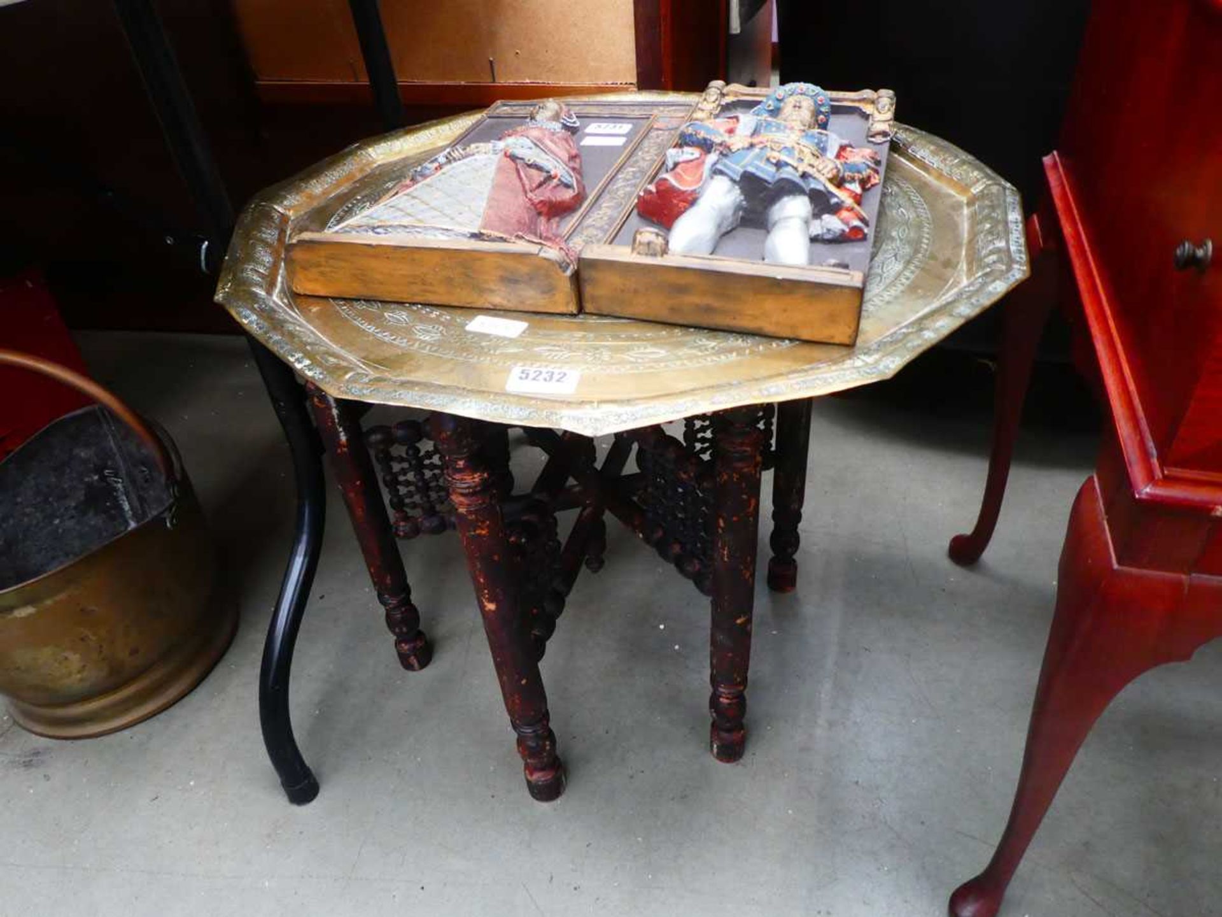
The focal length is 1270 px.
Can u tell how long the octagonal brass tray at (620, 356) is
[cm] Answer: 56.9
